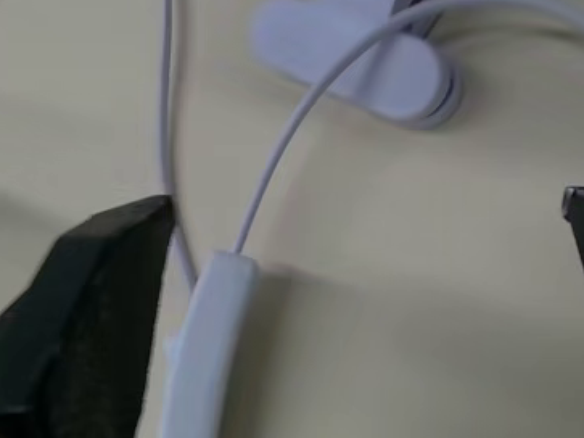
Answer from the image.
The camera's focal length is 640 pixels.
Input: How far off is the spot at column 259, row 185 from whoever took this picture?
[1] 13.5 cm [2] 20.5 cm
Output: [2]
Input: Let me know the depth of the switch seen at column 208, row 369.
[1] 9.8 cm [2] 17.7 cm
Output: [2]
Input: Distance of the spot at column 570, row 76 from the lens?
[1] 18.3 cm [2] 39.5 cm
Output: [1]
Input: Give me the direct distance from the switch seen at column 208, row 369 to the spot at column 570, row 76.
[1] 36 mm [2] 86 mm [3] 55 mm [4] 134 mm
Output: [4]
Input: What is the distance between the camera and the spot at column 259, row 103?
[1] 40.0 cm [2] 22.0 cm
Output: [2]
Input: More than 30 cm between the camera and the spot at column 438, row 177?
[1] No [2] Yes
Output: [1]
